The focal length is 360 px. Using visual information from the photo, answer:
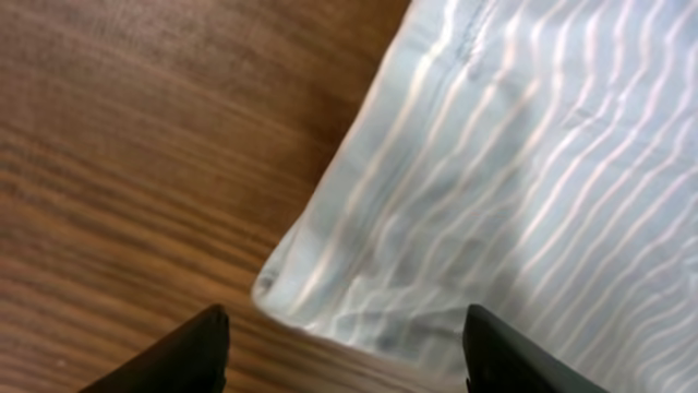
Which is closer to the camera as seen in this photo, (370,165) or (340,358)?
(370,165)

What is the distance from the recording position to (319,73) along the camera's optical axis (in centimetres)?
10.4

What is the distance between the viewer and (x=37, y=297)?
0.361 feet

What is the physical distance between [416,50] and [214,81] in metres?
0.060

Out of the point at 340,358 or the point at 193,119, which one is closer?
the point at 193,119

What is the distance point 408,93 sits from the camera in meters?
0.109

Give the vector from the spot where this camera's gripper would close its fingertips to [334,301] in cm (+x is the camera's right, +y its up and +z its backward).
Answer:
(-0.5, -0.4, -3.2)

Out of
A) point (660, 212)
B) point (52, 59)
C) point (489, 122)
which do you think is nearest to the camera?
point (52, 59)

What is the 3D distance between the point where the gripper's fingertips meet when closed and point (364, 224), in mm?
35

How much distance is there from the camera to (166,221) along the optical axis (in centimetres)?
10.9

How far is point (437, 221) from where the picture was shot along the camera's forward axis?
124mm

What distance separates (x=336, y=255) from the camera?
0.122 meters

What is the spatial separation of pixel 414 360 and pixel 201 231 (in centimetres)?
9.5

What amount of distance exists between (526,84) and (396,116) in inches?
1.75

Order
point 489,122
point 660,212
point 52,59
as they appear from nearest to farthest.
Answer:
point 52,59 → point 489,122 → point 660,212

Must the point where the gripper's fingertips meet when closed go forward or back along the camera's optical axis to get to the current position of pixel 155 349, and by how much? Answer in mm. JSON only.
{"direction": "back", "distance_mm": 27}

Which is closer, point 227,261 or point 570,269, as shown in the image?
point 227,261

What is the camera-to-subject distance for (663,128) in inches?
5.02

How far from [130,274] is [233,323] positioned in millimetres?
37

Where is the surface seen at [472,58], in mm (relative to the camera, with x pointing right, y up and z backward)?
(38, 43, -109)

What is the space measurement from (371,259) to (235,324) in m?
0.053

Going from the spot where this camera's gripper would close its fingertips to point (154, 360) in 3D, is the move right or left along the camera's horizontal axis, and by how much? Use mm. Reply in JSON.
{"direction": "left", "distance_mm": 35}

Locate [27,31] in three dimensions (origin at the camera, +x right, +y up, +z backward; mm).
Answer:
(-83, 43, -90)

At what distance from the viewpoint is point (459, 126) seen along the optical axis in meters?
0.115

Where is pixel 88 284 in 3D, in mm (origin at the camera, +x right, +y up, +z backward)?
(-83, -28, -111)

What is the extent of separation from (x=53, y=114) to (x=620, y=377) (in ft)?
0.792

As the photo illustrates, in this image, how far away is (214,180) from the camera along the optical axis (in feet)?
0.354
